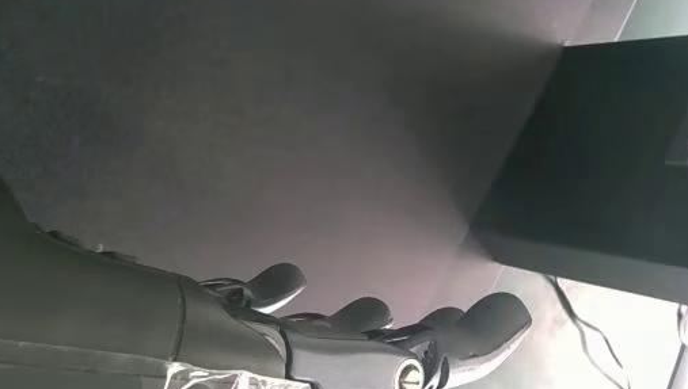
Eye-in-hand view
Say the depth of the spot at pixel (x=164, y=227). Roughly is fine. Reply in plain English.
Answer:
In this image, the depth of the spot at pixel (x=164, y=227) is roughly 8 inches.
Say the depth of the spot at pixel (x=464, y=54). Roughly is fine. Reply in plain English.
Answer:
In this image, the depth of the spot at pixel (x=464, y=54) is roughly 11 inches.
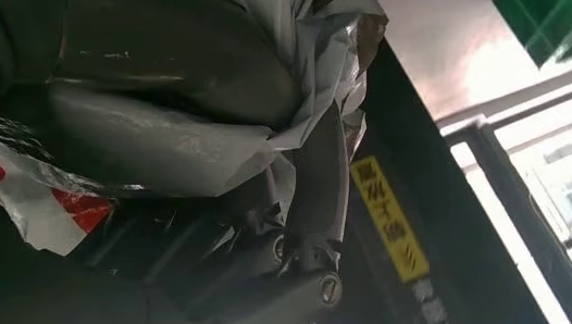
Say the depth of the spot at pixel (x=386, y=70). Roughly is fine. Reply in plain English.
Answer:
In this image, the depth of the spot at pixel (x=386, y=70) is roughly 11 inches.
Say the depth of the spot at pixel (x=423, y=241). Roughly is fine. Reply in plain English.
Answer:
In this image, the depth of the spot at pixel (x=423, y=241) is roughly 10 inches.
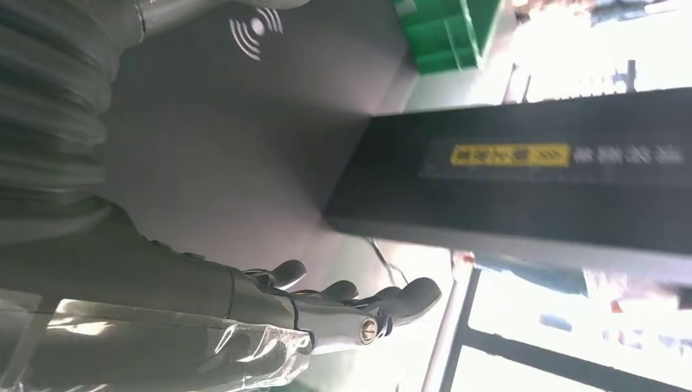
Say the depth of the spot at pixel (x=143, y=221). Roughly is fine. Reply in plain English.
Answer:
In this image, the depth of the spot at pixel (x=143, y=221) is roughly 8 inches.
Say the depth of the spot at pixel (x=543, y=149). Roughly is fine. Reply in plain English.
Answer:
In this image, the depth of the spot at pixel (x=543, y=149) is roughly 10 inches.
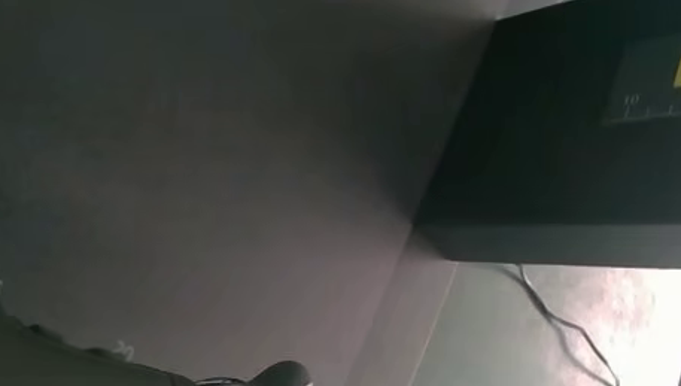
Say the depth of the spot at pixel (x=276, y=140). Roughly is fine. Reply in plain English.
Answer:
In this image, the depth of the spot at pixel (x=276, y=140) is roughly 10 inches.
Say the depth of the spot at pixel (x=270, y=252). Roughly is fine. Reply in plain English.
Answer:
In this image, the depth of the spot at pixel (x=270, y=252) is roughly 10 inches.
